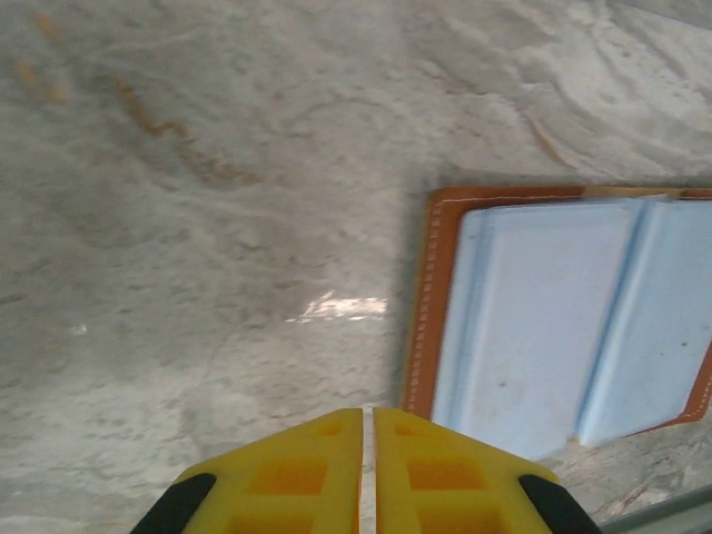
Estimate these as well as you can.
depth of point [424, 156]
No need to be exact. -> 11 cm.
depth of point [329, 27]
No need to be exact. -> 9 cm.
depth of point [124, 167]
No need to be exact. -> 9 cm.
depth of point [199, 356]
No need to be exact. -> 11 cm.
depth of point [29, 193]
No need to be exact. -> 8 cm.
depth of point [318, 231]
No need to be exact. -> 11 cm.
What distance separates point [318, 231] from point [424, 156]? No need to be exact. -> 3 cm.
How far does the camera sit from point [356, 135]? No need to be exact. -> 10 cm.
